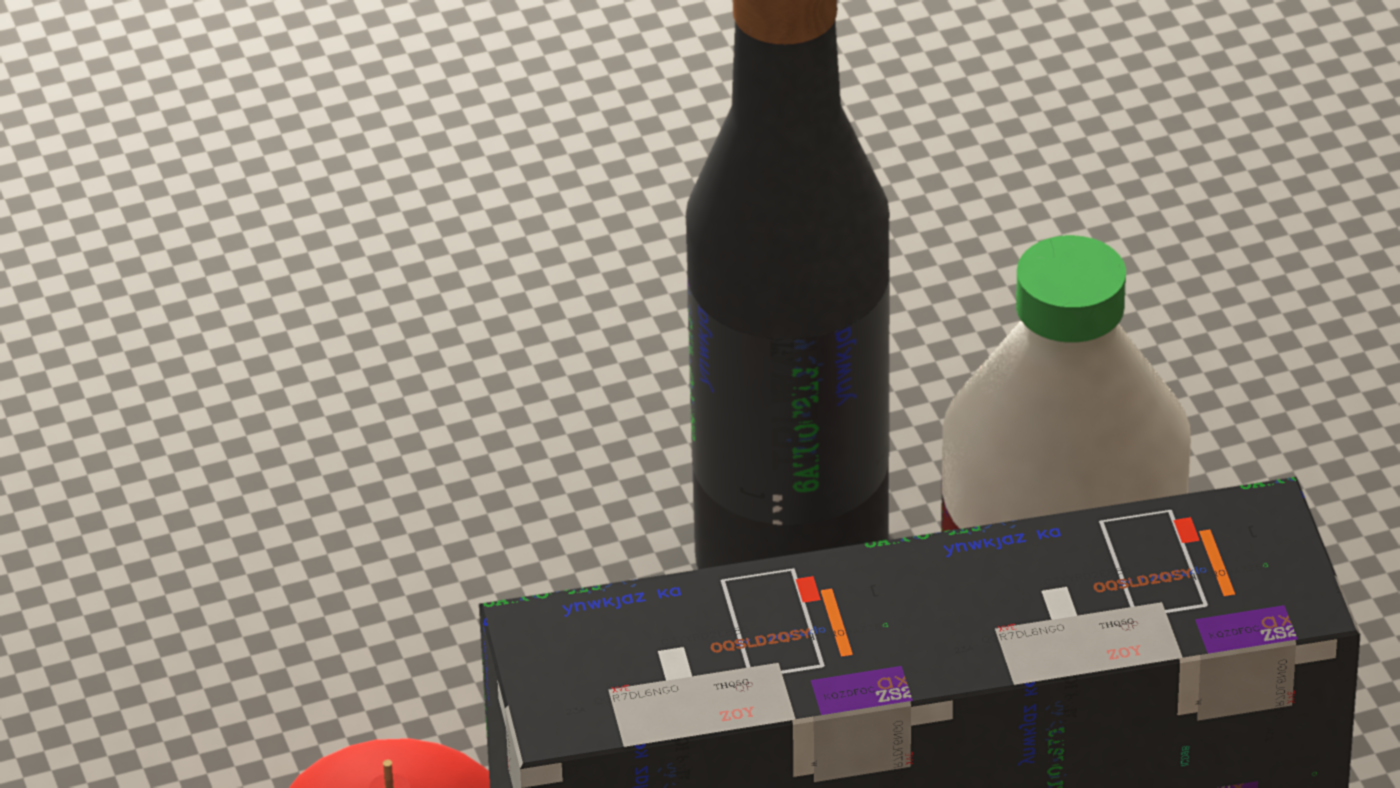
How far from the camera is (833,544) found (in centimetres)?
182.2

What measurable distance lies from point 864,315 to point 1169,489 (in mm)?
131

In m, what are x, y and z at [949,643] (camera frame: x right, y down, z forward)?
(0.058, 0.058, 1.391)

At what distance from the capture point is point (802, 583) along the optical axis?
4.613ft

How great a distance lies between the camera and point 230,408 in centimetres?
191.4

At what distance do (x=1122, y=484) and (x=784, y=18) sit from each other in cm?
16.4

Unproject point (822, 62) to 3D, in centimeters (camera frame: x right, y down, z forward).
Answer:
(3.5, -9.4, 171.6)

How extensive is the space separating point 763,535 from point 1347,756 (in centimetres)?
42.2

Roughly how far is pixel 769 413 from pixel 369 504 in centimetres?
16.1

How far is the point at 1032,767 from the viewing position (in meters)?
1.40

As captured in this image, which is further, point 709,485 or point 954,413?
point 709,485

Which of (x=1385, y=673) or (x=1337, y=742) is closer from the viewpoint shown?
(x=1337, y=742)

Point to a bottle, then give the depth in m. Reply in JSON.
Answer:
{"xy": [787, 305], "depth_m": 1.752}

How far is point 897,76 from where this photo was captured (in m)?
2.03

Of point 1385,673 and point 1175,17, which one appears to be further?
point 1175,17

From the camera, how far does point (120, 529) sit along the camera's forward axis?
187.4 cm

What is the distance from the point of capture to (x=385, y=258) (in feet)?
6.45

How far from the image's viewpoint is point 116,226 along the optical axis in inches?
77.98
